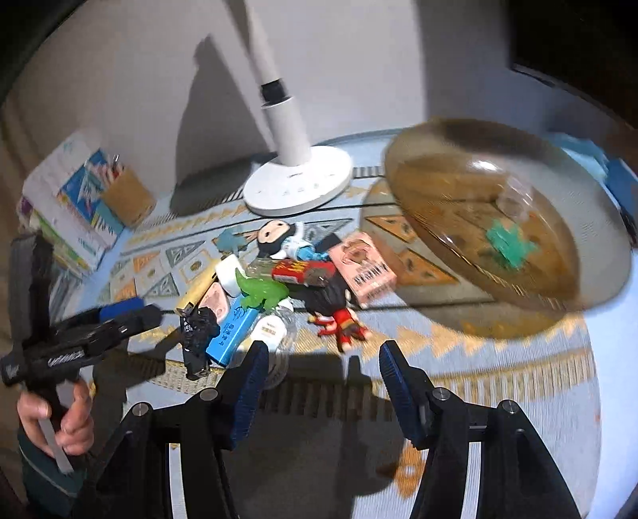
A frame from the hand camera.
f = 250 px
<question>Tell me the x, y and z of the red figurine as seen from the camera, in centimeters, with x forward, y right, z down.</question>
<answer>(17.8, 1.6, 3.0)</answer>
<question>camera frame is x forward, y right, z down. where is the black-haired doll, in centimeters?</question>
<answer>(22.1, -4.0, -4.1)</answer>
<question>Express the location of the green toy lizard relative to the camera as a 3D vector in centimeters, with the axes being x forward, y right, z down.</question>
<answer>(20.1, -5.0, 0.9)</answer>
